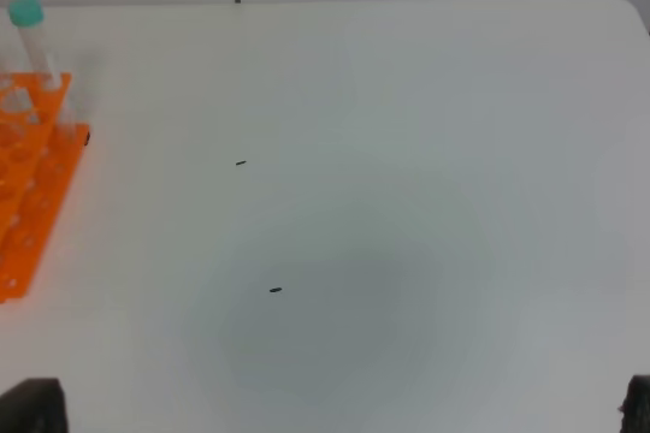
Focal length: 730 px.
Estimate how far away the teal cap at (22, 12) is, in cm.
46.5
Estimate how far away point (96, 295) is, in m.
0.469
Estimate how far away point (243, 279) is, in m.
0.477
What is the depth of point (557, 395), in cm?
42.1
